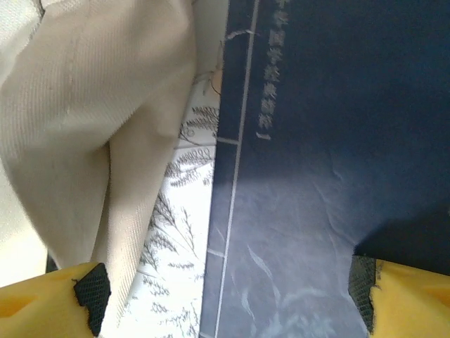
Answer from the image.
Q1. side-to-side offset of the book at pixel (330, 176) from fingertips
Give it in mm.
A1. Right by 33 mm

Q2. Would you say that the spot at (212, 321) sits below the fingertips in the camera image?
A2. Yes

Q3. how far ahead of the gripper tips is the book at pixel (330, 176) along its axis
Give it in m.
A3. About 0.012 m

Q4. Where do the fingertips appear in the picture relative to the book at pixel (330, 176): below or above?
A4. Below

